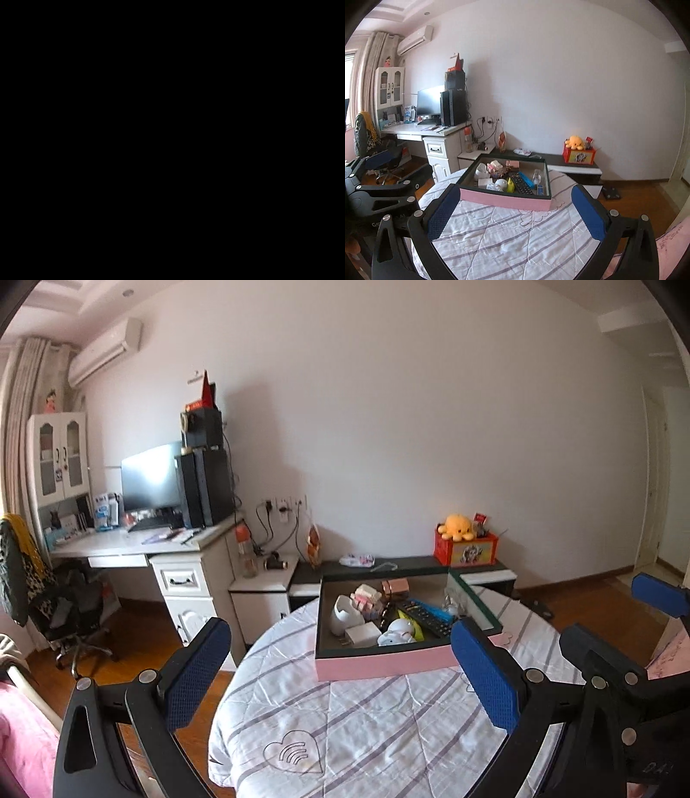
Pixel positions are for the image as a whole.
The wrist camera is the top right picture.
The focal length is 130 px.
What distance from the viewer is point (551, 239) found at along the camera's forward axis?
0.805ft

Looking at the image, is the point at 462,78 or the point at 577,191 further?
the point at 462,78

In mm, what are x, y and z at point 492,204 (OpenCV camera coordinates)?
(-63, 164, 352)

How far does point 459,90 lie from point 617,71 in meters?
1.81

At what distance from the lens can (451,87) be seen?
3.699ft

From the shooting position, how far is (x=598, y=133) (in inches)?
51.35

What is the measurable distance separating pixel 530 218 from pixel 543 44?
1538 mm

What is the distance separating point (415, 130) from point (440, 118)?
0.39 metres

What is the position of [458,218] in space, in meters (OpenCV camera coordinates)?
(-0.150, 0.187, 0.293)

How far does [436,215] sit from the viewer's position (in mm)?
68

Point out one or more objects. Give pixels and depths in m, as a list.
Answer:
- box (504,198): 0.339 m

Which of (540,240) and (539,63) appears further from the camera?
(539,63)

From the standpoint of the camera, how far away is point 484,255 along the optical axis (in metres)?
0.20

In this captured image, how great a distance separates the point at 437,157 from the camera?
1.11 m

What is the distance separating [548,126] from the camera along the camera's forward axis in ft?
4.54

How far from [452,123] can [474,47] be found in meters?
0.96

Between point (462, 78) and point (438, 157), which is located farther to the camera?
point (462, 78)

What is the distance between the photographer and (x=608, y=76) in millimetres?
1073
